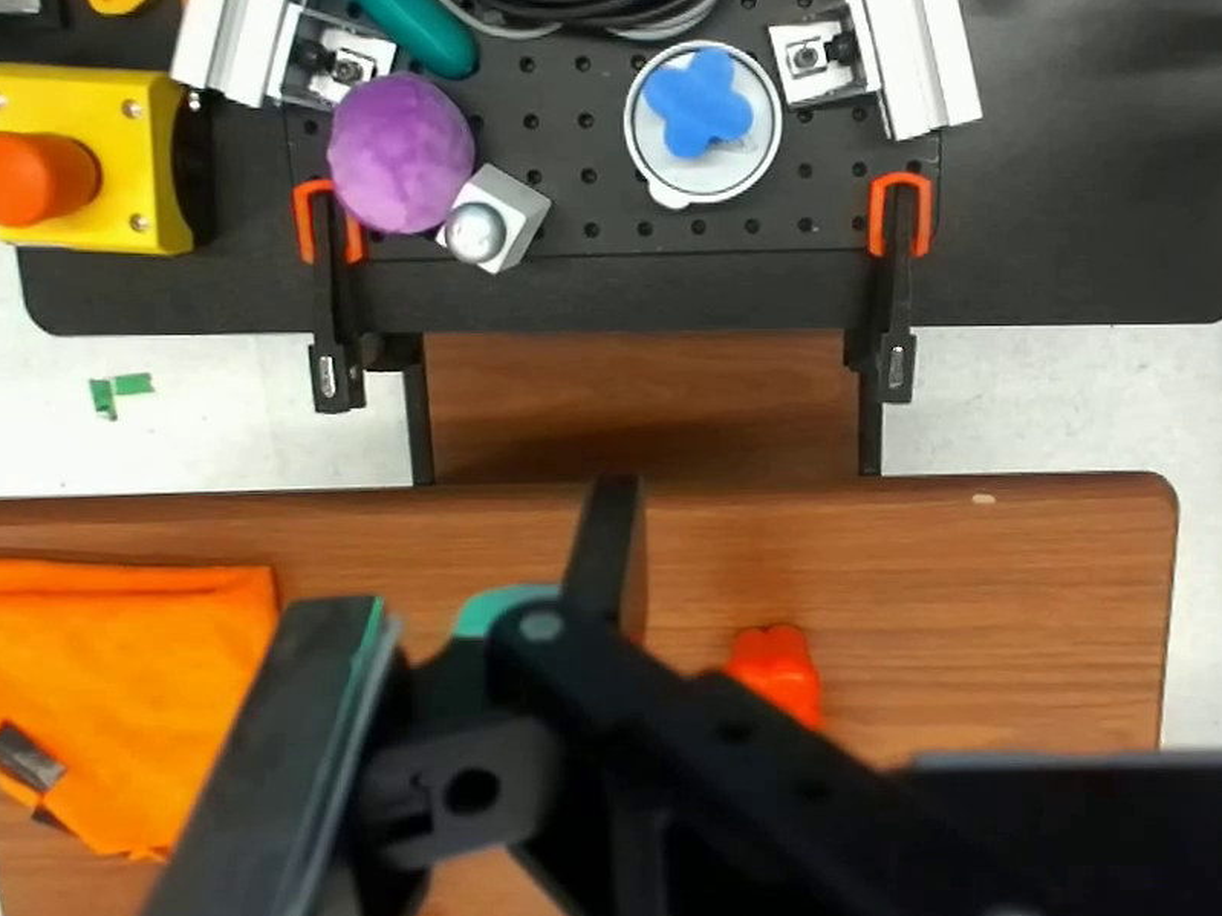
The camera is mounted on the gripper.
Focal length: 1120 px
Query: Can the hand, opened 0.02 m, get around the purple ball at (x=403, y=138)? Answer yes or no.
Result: no
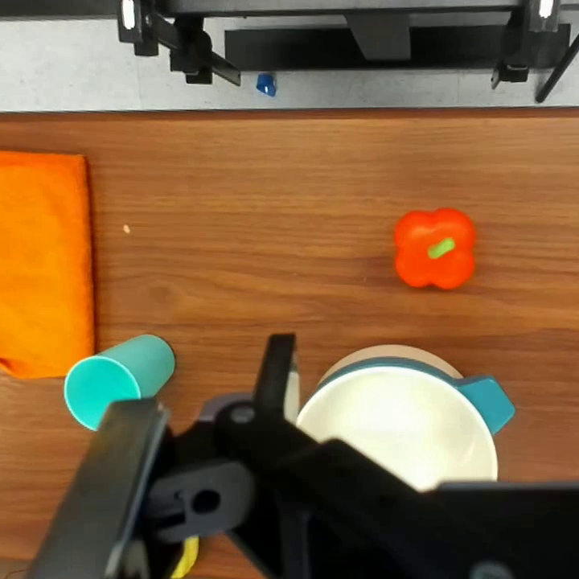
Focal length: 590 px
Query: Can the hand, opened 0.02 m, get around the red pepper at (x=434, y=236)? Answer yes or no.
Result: no
